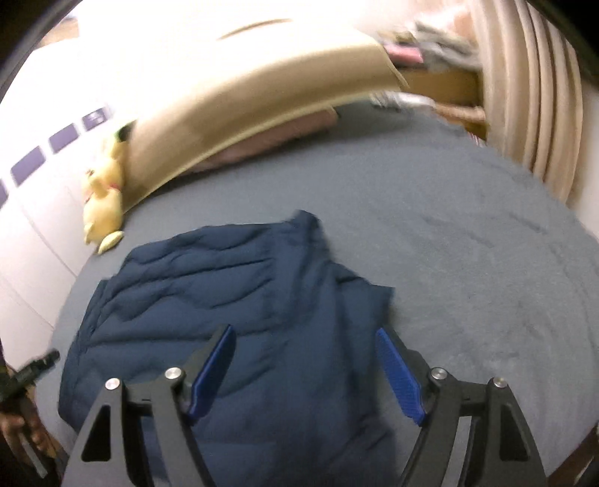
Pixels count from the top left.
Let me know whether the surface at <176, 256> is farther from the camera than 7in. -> yep
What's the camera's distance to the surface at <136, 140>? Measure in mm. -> 531
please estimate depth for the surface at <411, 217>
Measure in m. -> 0.292
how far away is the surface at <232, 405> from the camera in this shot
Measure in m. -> 0.160
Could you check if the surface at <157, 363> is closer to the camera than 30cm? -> yep
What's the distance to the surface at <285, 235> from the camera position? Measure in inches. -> 10.4
